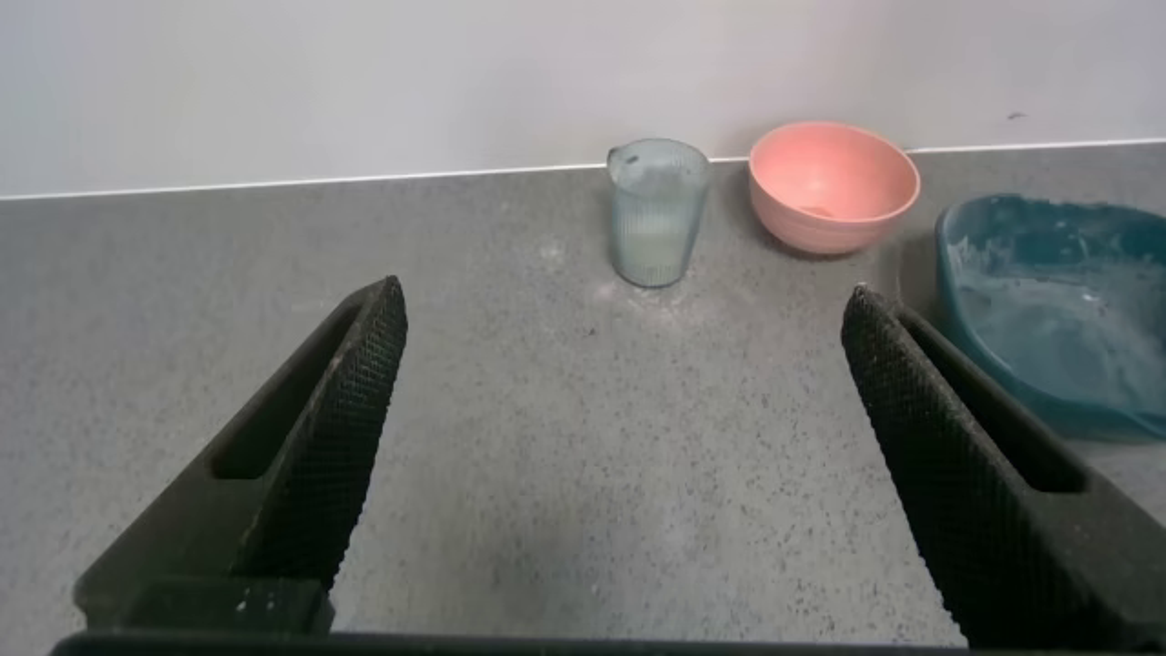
(1) Find the distance between the ribbed pale blue-green cup at (658, 166) and the pink bowl at (831, 174). Use centimeters.
Solution: 19.4 centimetres
(2) Width across the pink bowl at (831, 174), please. Use centimeters.
Solution: 14.3 centimetres
(3) Estimate the ribbed pale blue-green cup at (658, 166)'s real width, not how big it looks in the image. Use centimeters.
Solution: 7.3 centimetres
(4) please estimate depth for the ribbed pale blue-green cup at (658, 166)
Use centimeters.
Solution: 50.8 centimetres
